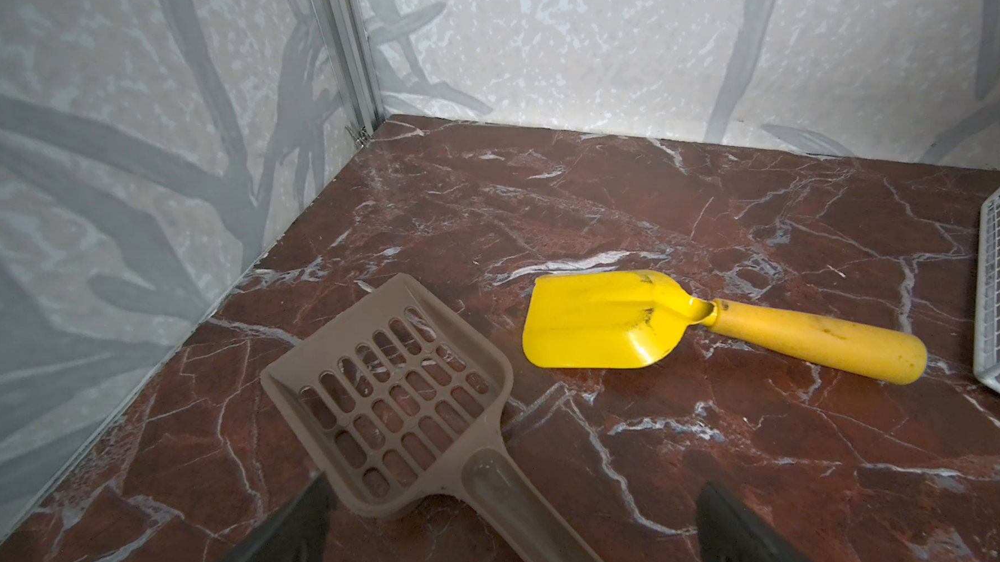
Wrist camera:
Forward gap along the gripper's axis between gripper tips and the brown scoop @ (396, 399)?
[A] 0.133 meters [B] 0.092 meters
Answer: [B]
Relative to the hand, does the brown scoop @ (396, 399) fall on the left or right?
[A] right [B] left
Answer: [B]
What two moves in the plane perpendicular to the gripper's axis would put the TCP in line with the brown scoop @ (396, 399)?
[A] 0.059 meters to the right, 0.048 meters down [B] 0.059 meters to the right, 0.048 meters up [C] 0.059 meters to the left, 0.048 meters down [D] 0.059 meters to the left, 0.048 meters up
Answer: [C]
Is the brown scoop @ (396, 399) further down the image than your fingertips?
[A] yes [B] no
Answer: [B]
